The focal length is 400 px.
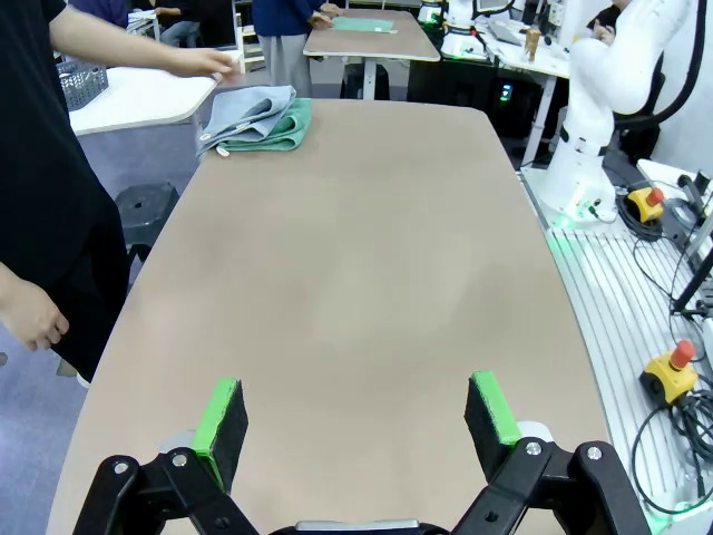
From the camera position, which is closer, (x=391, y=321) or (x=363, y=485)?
(x=363, y=485)

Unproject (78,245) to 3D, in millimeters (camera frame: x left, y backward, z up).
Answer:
(415, -510, 43)

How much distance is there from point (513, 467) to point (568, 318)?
460 millimetres

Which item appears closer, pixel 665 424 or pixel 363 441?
pixel 363 441

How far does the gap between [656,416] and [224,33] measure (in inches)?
157.64

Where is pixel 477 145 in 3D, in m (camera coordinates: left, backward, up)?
(-0.253, -0.779, 0.266)

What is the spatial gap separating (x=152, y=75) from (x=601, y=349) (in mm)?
1486

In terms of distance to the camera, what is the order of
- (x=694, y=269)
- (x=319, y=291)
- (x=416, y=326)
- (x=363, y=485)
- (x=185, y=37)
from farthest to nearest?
(x=185, y=37), (x=694, y=269), (x=319, y=291), (x=416, y=326), (x=363, y=485)

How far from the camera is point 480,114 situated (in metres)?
0.886

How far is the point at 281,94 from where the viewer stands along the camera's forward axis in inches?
30.16

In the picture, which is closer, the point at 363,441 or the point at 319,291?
the point at 363,441

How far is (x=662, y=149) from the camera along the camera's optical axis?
2.181 meters

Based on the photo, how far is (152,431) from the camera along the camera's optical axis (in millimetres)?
367

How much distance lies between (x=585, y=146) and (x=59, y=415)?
187.8 centimetres

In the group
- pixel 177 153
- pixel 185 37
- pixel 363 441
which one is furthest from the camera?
pixel 185 37

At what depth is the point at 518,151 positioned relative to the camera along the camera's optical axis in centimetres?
227.7

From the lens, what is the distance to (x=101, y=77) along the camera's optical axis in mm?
1061

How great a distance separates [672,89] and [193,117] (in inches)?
112.47

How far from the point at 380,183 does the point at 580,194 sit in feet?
1.570

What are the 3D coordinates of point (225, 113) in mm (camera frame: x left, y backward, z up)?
(274, -785, 343)

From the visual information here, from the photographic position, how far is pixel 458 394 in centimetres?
41.1

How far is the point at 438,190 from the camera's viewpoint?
66.1cm

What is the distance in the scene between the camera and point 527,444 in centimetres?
9.5
